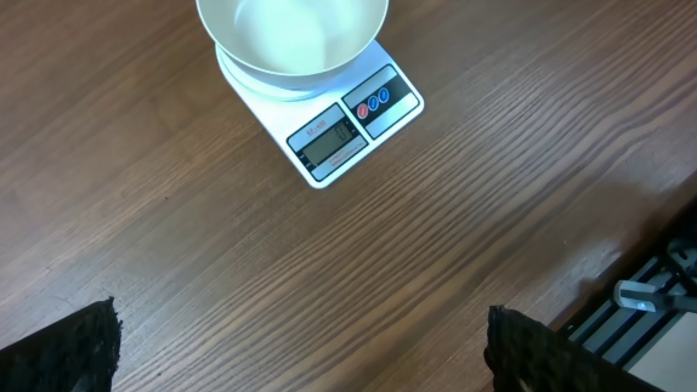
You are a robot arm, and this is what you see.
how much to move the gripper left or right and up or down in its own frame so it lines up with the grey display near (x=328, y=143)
right by 1.8 centimeters; down by 6.6 centimeters
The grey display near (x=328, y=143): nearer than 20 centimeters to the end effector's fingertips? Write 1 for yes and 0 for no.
0
